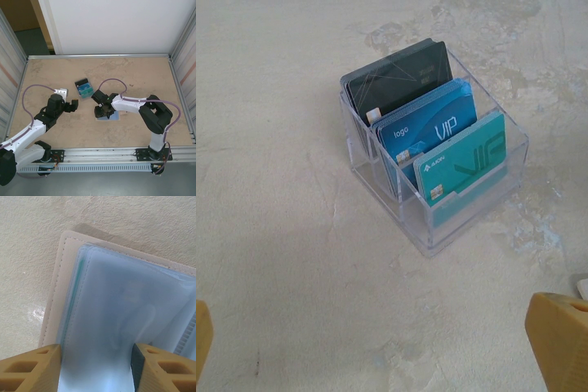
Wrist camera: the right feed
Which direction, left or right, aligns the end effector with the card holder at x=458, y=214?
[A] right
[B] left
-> [A]
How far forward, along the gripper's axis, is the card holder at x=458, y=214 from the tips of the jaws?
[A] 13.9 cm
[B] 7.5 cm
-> [A]
